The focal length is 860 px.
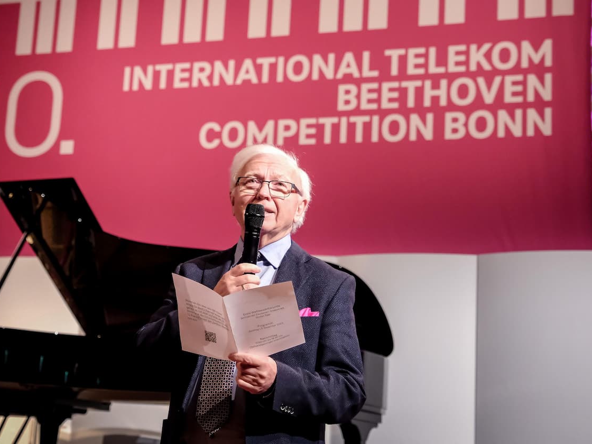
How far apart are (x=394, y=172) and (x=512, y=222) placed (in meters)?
0.75

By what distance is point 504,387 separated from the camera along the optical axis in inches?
186

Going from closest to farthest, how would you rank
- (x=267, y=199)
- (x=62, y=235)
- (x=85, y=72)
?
1. (x=267, y=199)
2. (x=62, y=235)
3. (x=85, y=72)

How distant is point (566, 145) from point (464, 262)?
88 cm

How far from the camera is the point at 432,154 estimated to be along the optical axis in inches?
203

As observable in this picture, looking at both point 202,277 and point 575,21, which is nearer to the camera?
point 202,277

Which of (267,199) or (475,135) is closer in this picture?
(267,199)

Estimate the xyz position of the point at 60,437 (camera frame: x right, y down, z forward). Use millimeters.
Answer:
(-1475, 1353, 5330)

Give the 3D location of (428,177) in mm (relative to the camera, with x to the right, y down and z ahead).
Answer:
(788, -265, 5139)

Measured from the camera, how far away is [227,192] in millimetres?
5408

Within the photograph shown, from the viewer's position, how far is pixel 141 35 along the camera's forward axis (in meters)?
5.73

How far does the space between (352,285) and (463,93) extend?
3323 mm

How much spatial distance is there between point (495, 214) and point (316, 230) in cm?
105

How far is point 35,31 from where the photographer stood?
5.87 metres

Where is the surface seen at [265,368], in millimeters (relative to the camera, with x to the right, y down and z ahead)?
(-64, 302, 1774)

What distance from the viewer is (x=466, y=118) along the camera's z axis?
5137mm

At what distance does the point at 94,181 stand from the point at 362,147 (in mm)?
1768

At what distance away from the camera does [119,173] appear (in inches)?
220

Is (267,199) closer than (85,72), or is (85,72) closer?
(267,199)

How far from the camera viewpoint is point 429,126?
5.18 meters

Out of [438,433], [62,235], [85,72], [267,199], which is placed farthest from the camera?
[85,72]

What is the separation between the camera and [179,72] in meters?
5.62

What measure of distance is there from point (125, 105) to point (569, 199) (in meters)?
2.84
